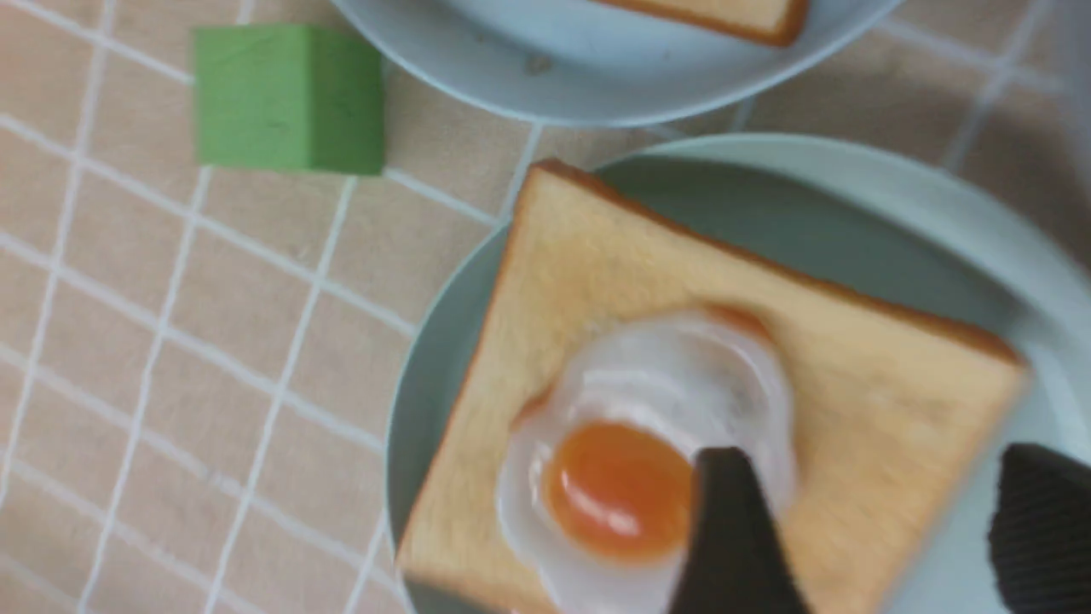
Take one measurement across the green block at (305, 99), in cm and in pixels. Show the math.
Real size ~ 4.5 cm
Edges: (196, 99), (382, 99)
Size in pixels = 382 - 196 = 186 px
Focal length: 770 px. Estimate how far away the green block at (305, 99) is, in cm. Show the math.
Depth = focal length * real size / size in pixels = 770 * 4.5 / 186 = 18.6 cm
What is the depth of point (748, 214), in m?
0.184
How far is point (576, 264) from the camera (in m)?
0.167
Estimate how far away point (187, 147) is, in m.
0.234
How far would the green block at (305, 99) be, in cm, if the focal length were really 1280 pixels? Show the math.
Depth = focal length * real size / size in pixels = 1280 * 4.5 / 186 = 31.0 cm
